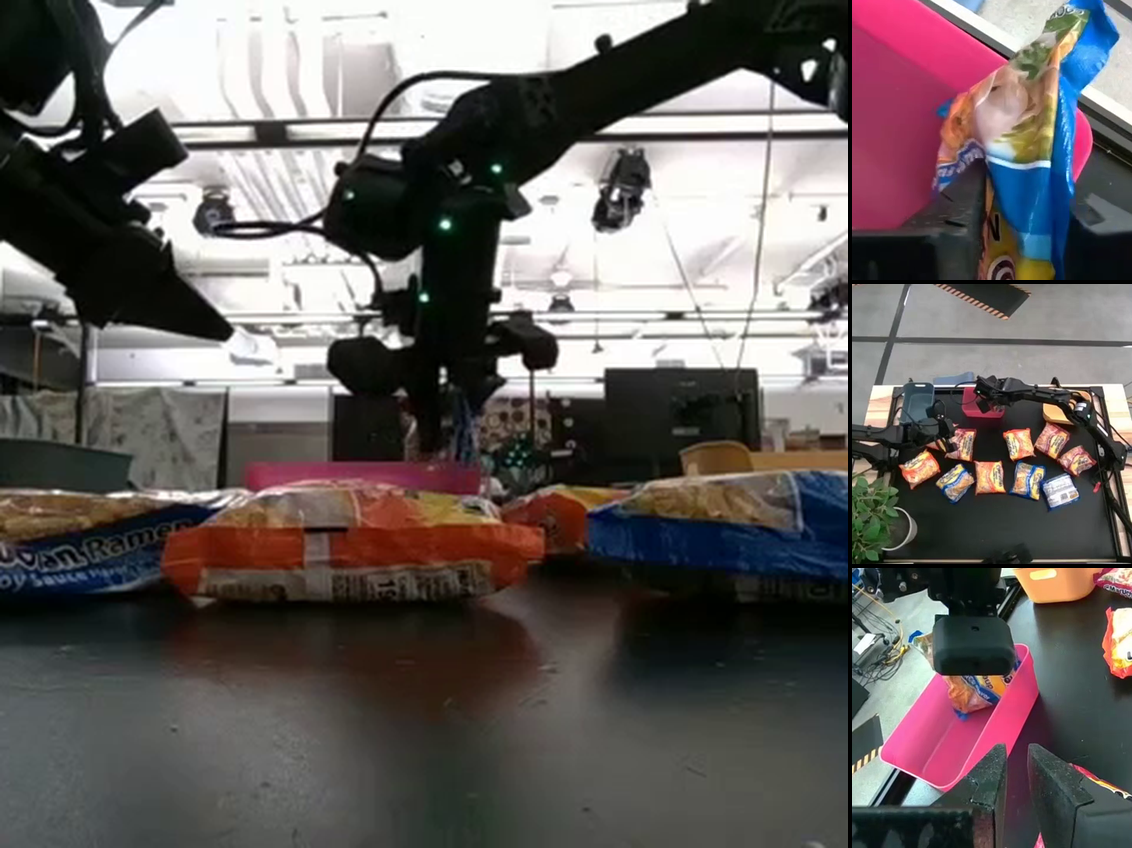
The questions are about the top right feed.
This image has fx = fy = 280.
**Question:** What do the fingertips have to move, sideways, up/down and forward/back, to reach the blue-and-yellow noodle packet seen at 1035,145? [centimeters]
**Answer:** Right by 0.3 cm, up by 2.3 cm, back by 2.5 cm

